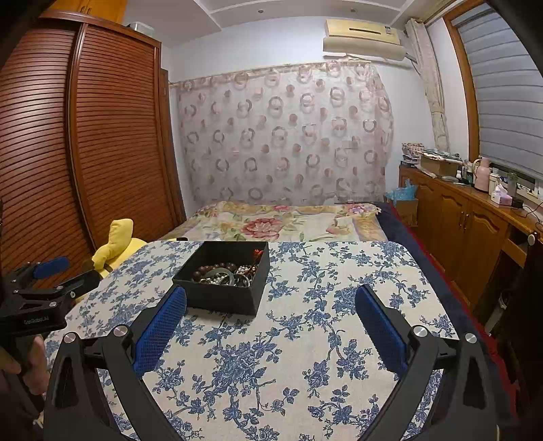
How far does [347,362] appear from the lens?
19.6 cm

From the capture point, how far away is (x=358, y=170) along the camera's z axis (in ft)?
6.483

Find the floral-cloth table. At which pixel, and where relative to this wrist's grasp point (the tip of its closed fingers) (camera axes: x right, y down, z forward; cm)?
(305, 339), offset (4.4, 10.5, 10.9)

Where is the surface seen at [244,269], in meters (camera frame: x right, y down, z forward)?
(-0.046, 0.074, 0.373)

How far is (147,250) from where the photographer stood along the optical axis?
505mm

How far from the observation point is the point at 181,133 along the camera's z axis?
6.820 ft

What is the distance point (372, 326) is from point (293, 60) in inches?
93.28

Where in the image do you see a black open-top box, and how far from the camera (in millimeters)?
[223,299], 281 millimeters

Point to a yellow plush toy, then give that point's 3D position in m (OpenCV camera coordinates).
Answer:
(116,243), at (-0.554, 0.050, 0.606)

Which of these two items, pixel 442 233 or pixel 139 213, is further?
pixel 442 233

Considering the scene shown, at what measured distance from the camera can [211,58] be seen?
1.698 m

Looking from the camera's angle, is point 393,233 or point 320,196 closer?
point 393,233

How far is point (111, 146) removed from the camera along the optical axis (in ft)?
2.571

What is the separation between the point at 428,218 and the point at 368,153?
2.962ft

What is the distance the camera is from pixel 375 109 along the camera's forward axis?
5.526 ft

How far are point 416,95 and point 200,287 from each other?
2.601 m

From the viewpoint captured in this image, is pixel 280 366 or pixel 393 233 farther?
pixel 393 233

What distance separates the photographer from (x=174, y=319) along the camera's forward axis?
9.4cm

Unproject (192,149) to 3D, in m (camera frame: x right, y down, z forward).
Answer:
(-0.880, -0.910, 2.144)

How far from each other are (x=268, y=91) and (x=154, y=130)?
4.146 ft
